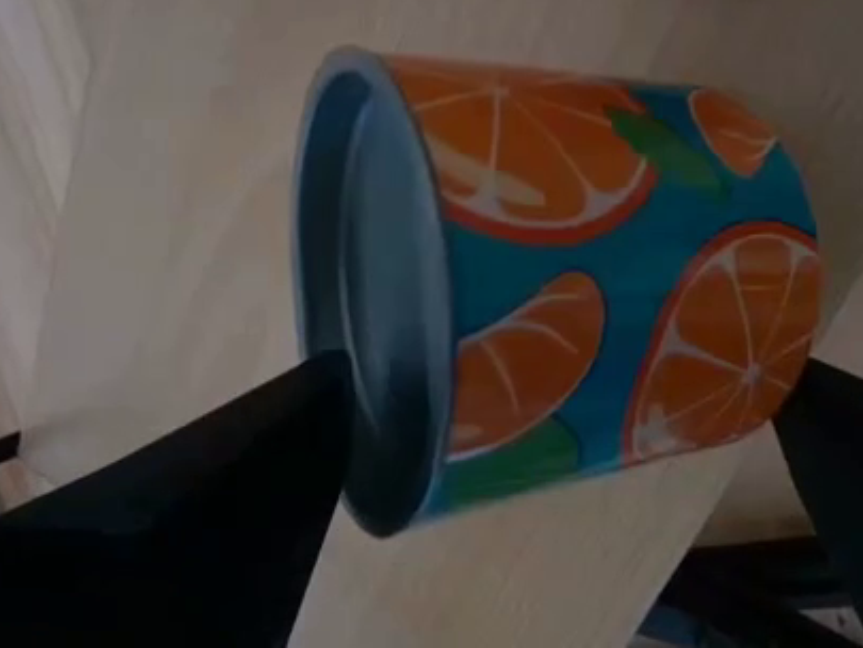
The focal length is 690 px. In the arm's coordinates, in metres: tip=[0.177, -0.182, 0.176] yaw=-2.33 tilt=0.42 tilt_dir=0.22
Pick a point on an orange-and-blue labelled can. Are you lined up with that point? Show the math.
Orange-and-blue labelled can: pixel (572, 286)
Going straight down, the gripper lands at: (577, 391)
Error right in the image ~ 0.008 m
Error up in the image ~ 0.021 m
Image right, in the arm's axes = (cos(yaw), sin(yaw)) = (cos(-2.33), sin(-2.33)) = (-0.688, -0.725)
Image up, in the arm's axes = (-sin(yaw), cos(yaw)) = (0.725, -0.688)
Move = error right * image right + error up * image up = 0.008 * (-0.688, -0.725) + 0.021 * (0.725, -0.688) = (0.010, -0.020) m
Goal = tip + move = (0.177, -0.182) + (0.010, -0.020) = (0.187, -0.202) m
Distance to move = sqrt(0.010**2 + (-0.020)**2) = 0.022 m
Lined up (within 0.02 m)? 0.022 >= 0.02, so no
